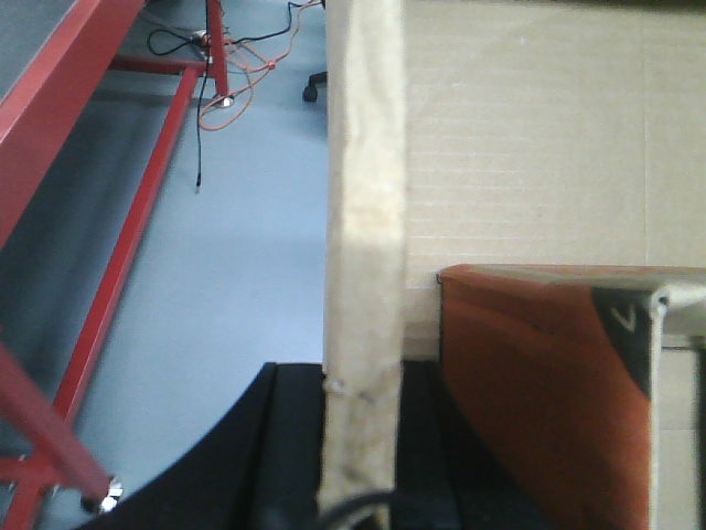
In this image, the depth of the reddish-brown panel at pixel <530, 387> is roughly 17.3 centimeters.
Comparing pixel <232, 494> with pixel <651, 166>, the object at greater depth is pixel <651, 166>.
Pixel <357, 167> lies at roughly 8.5 centimeters from the camera.
From the look of it, pixel <549, 303> is 15.3 centimeters from the camera.
